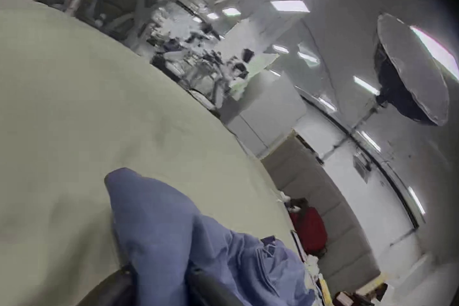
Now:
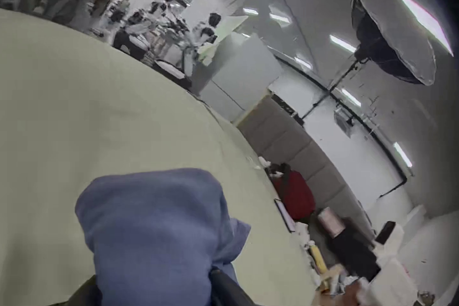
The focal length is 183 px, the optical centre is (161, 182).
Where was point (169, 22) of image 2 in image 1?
[204, 54]
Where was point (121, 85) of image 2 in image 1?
[175, 107]
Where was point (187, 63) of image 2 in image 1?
[218, 96]
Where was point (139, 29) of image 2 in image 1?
[176, 57]
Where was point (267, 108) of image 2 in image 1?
[290, 146]
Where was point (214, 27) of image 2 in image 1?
[246, 63]
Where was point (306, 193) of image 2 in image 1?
[320, 228]
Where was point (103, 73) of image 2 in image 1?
[160, 93]
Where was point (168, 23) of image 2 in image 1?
[203, 54]
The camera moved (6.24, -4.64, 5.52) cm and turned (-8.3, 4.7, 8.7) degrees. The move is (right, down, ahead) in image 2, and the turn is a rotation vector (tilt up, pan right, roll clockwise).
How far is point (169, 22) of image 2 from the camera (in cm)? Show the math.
Same point in image 1: (204, 54)
Lens distortion: too large to triangulate
Depth ≈ 234.7 cm
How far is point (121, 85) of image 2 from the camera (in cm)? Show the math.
Same point in image 1: (175, 107)
Lens distortion: too large to triangulate
Depth ≈ 41.8 cm
